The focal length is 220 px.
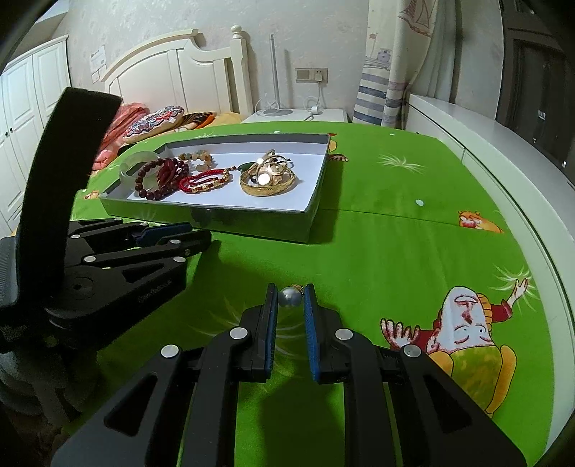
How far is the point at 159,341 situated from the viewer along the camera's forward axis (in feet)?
0.406

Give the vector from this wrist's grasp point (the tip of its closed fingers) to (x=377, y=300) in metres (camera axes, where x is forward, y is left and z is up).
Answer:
(0.008, -0.058, -0.006)

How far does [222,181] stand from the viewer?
0.816 feet

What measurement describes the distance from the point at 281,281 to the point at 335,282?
3.8 cm

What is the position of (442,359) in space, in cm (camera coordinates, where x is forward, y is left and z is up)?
(9.8, -9.6, -7.6)

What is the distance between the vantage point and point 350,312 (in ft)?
0.437

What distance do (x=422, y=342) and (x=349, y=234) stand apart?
105mm

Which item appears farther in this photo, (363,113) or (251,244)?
(363,113)

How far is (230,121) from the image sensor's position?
3.364 ft

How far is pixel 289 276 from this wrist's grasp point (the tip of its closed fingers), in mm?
30

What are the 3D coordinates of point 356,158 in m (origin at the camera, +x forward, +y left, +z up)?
(0.284, -0.093, 0.109)

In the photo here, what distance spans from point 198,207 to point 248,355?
142 mm

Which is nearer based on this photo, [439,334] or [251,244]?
[439,334]

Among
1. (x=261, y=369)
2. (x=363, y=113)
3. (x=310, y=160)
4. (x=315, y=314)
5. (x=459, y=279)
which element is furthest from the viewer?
(x=363, y=113)

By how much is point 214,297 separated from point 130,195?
241mm

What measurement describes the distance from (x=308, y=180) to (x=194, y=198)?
0.436 ft

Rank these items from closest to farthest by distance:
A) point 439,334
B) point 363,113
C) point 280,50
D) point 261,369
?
point 261,369
point 439,334
point 363,113
point 280,50

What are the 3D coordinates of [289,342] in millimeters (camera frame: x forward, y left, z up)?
(123, 0, -64)

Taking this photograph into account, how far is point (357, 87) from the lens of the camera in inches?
37.69

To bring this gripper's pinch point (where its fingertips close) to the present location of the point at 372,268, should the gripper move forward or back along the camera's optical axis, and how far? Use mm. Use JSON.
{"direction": "forward", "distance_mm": 27}

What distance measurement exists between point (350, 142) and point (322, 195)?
166 millimetres

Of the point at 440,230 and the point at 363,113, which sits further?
the point at 363,113

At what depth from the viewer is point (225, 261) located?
6.76 inches

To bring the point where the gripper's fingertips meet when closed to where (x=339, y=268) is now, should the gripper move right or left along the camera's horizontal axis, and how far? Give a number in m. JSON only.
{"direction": "right", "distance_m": 0.036}

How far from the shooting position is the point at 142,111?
1119 millimetres

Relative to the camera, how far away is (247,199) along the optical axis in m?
0.226

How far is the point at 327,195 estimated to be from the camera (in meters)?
0.224
